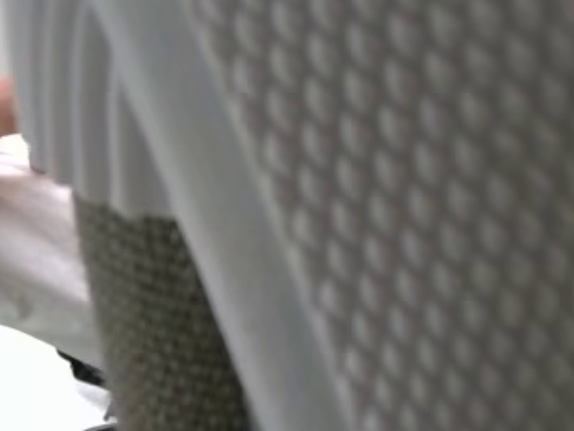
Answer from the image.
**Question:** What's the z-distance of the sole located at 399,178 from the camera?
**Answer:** 2.0 in

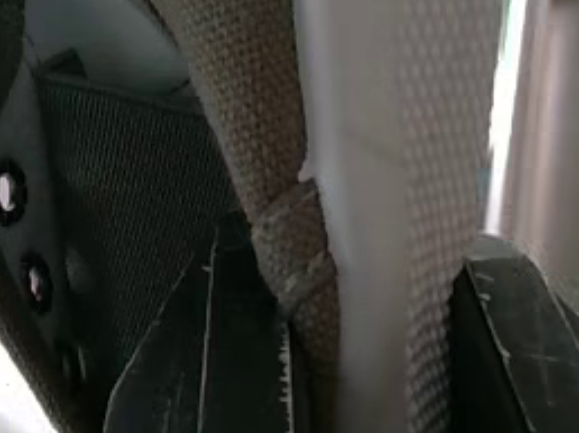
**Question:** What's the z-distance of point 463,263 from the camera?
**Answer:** 2.9 in

